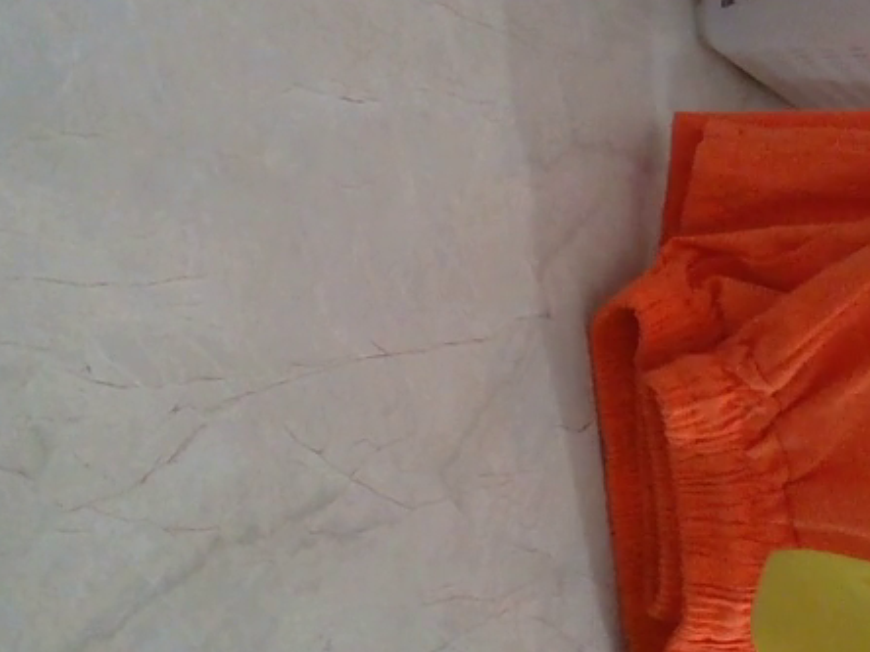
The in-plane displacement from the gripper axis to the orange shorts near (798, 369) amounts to 0.16 m to the right and 0.07 m down.
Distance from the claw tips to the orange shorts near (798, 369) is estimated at 0.25 m.
